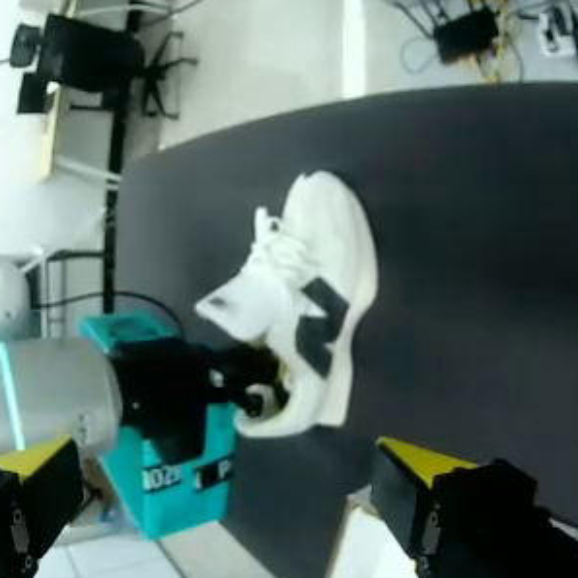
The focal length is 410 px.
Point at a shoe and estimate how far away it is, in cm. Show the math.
Pixel: (302, 289)
Opposite edges: (272, 217), (315, 425)
Span in the image = sqrt((315 - 272)^2 + (425 - 217)^2) = 212 px
Physical span ≈ 23.0 cm
Depth = focal length * physical span / span in the image = 410 * 23.0 / 212 = 44.5 cm
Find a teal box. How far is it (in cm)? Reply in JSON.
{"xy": [170, 497], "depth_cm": 59.6}
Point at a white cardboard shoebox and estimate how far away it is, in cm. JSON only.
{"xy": [372, 575], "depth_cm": 38.1}
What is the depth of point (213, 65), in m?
2.051
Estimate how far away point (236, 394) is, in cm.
34.9
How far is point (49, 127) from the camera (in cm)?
244.9
